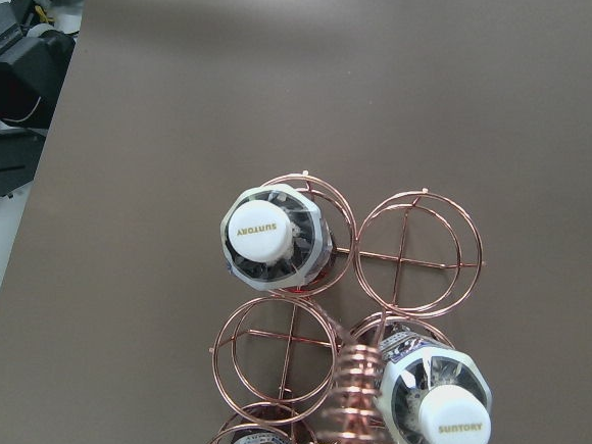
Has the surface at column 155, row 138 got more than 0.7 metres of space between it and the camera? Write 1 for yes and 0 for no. 0
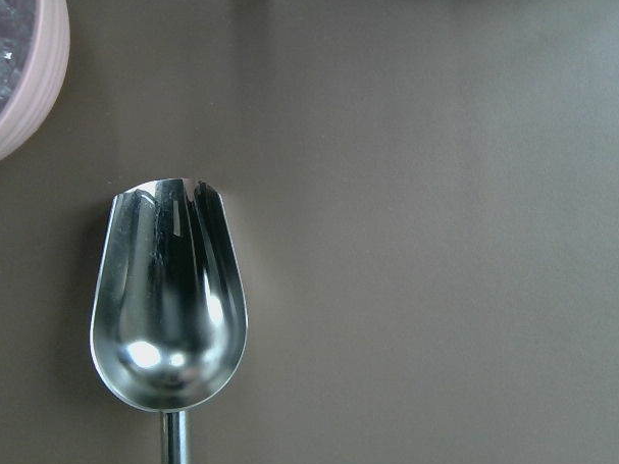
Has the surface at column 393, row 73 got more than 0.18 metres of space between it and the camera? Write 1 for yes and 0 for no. 1
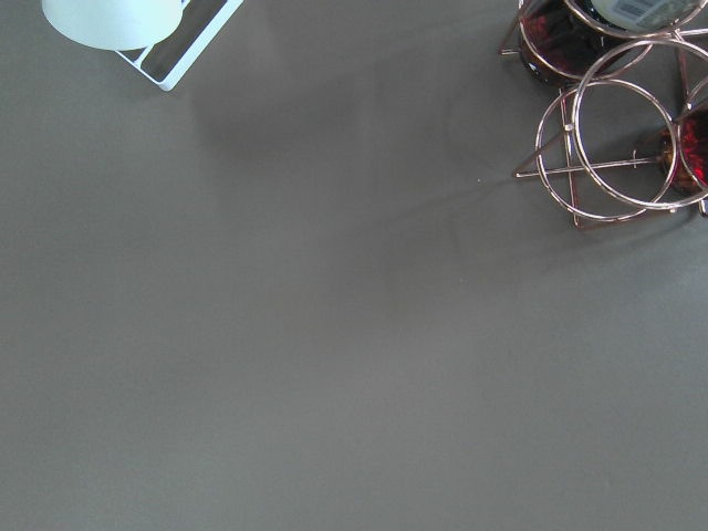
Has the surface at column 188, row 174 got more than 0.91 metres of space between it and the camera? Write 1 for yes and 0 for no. 0
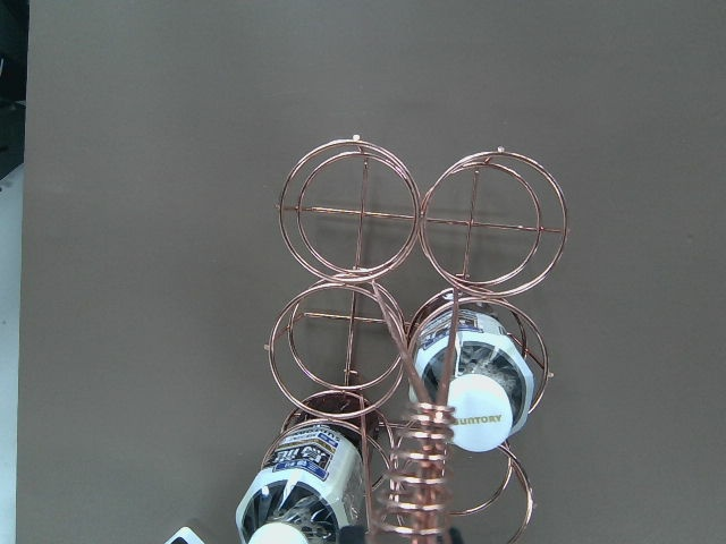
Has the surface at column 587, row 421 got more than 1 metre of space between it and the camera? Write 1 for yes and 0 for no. 0
